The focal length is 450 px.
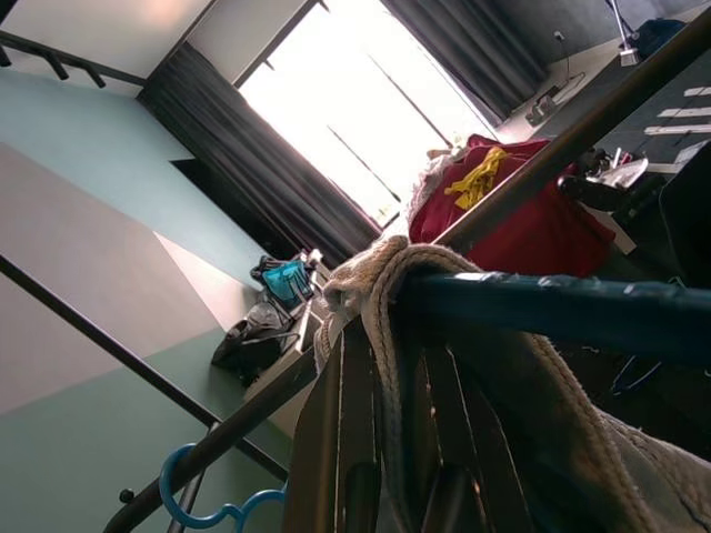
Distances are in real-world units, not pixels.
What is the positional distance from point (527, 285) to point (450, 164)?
5.502ft

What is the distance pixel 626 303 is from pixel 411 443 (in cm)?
4.0

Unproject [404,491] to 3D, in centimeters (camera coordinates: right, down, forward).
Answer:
(0.8, 3.8, 7.6)

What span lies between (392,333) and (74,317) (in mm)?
703

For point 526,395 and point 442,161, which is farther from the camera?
point 442,161

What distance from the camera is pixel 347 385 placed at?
0.251 feet

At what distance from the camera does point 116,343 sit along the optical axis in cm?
66.2

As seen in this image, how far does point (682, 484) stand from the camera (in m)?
0.104

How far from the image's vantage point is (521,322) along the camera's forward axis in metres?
0.073

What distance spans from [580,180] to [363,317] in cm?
118.9

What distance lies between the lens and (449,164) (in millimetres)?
1680

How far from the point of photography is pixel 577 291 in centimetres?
6.7

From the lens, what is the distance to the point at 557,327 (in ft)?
0.228

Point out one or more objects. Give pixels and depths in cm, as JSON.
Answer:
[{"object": "blue bar", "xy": [556, 312], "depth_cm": 6.9}]

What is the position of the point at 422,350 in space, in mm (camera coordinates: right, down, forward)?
(12, 15, 83)

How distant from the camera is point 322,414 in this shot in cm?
7.4

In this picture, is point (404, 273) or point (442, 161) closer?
point (404, 273)

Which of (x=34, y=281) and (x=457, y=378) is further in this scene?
(x=34, y=281)
